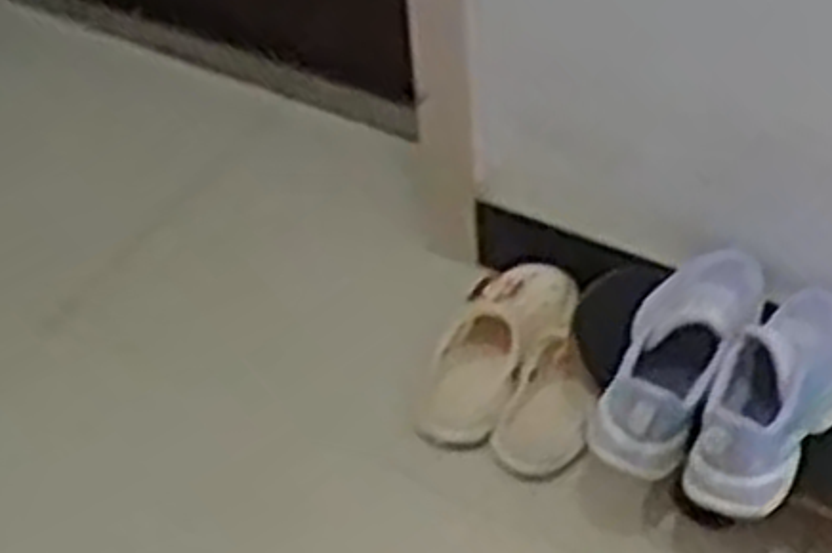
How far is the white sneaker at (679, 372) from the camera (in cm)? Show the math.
Opposite edges: (736, 251), (617, 471)
True size across the view: about 21.7 cm
Apparent size = sqrt((736 - 617)^2 + (471 - 251)^2) = 250 px
Focal length: about 1440 px
Depth = focal length * true size / apparent size = 1440 * 21.7 / 250 = 125.0 cm
